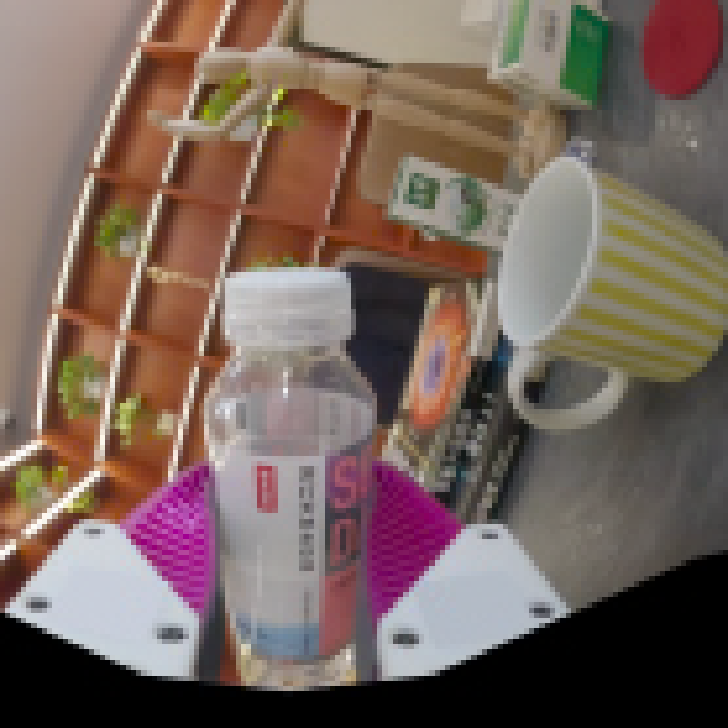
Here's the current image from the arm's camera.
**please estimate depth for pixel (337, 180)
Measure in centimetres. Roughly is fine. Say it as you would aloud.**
two hundred thirty-two centimetres

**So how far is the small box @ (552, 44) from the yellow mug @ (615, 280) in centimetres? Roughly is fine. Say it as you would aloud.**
twenty-four centimetres

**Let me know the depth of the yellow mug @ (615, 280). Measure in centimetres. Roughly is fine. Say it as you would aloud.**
fourteen centimetres

